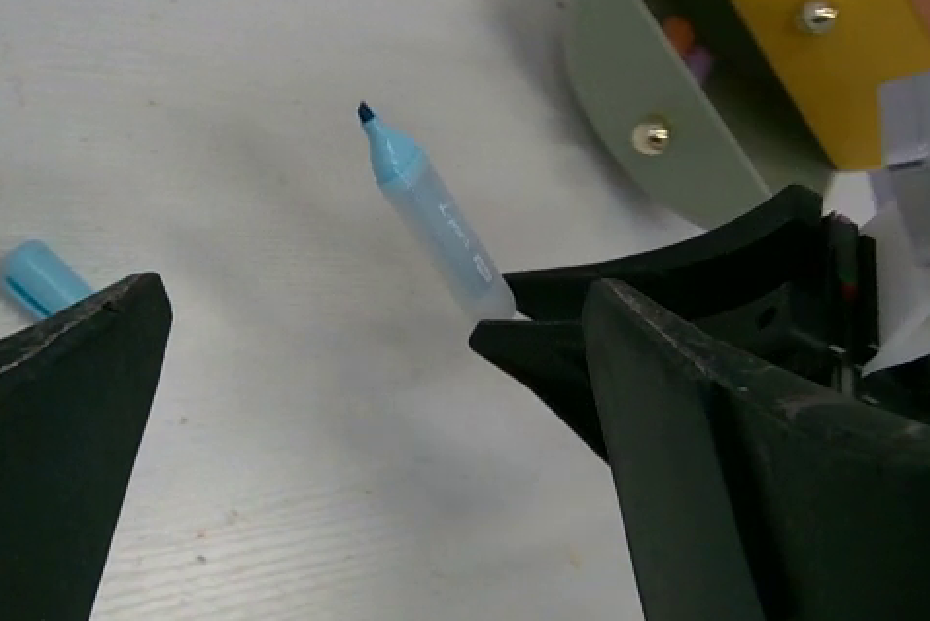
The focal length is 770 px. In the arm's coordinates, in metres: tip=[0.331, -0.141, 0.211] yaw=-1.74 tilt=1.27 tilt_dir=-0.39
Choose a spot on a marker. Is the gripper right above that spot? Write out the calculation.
Marker: pixel (407, 180)
Spot straight below the gripper: (113, 376)
Gap right in the picture ~ 0.066 m
Gap up in the picture ~ 0.063 m
Picture right, in the arm's axes = (cos(yaw), sin(yaw)) = (cos(-1.74), sin(-1.74)) = (-0.168, -0.986)
Picture up, in the arm's axes = (-sin(yaw), cos(yaw)) = (0.986, -0.168)
Move = gap right * picture right + gap up * picture up = 0.066 * (-0.168, -0.986) + 0.063 * (0.986, -0.168) = (0.051, -0.076) m
Target = tip + move = (0.331, -0.141) + (0.051, -0.076) = (0.382, -0.217) m
Distance to move = sqrt(0.051**2 + (-0.076)**2) = 0.092 m
Lined up (within 0.02 m)? 0.092 >= 0.02, so no
